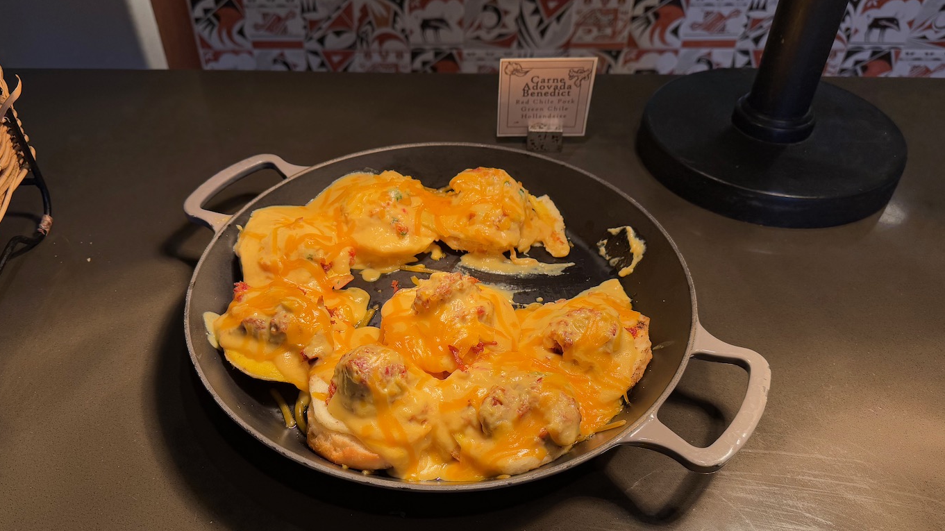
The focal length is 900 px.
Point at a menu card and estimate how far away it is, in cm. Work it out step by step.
Pixel: (544, 94)
Opposite edges: (499, 106), (593, 83)
Size in pixels = sqrt((593 - 499)^2 + (106 - 83)^2) = 97 px
Actual size ≈ 8.7 cm
Depth = focal length * actual size / size in pixels = 900 * 8.7 / 97 = 80.7 cm
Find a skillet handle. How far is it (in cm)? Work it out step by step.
Pixel: (734, 429)
Opposite edges: (672, 457), (759, 354)
Size in pixels = sqrt((759 - 672)^2 + (457 - 354)^2) = 135 px
Actual size ≈ 8.5 cm
Depth = focal length * actual size / size in pixels = 900 * 8.5 / 135 = 56.7 cm
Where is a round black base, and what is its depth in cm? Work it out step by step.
Pixel: (769, 169)
Opposite edges: (638, 133), (900, 175)
Size in pixels = sqrt((900 - 638)^2 + (175 - 133)^2) = 265 px
Actual size ≈ 23.4 cm
Depth = focal length * actual size / size in pixels = 900 * 23.4 / 265 = 79.5 cm
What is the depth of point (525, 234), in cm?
72.9
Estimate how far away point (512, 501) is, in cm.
60.1
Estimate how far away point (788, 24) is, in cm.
74.1
